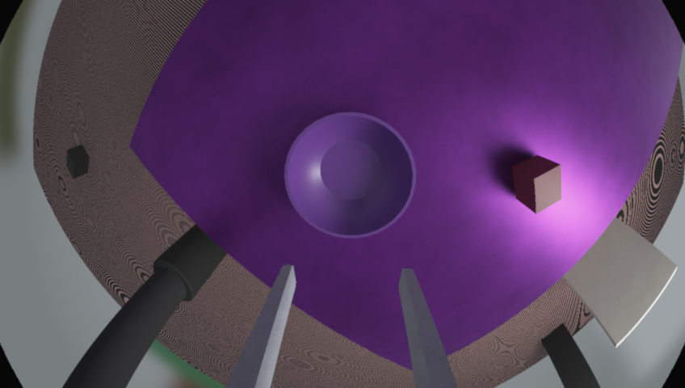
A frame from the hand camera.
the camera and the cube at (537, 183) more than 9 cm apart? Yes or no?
yes
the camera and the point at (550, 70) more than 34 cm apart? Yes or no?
no
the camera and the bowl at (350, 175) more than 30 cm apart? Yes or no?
no
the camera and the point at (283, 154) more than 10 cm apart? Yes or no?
yes
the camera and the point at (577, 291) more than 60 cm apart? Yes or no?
yes
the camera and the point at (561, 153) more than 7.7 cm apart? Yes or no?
yes
